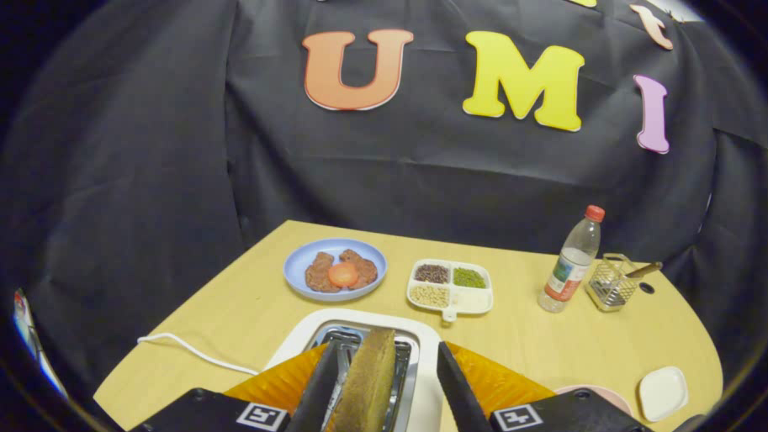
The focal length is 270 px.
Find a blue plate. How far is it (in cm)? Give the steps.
Position in the image: (332, 245)
Edge pixels: (283, 270), (386, 270)
Size in the image = 386 − 283 = 103 px
Real size ≈ 20.7 cm
Depth = focal length × real size / size in the image = 270 × 20.7 / 103 = 54.3 cm
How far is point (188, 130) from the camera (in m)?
0.528
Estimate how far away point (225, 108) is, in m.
0.629
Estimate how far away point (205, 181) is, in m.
0.633
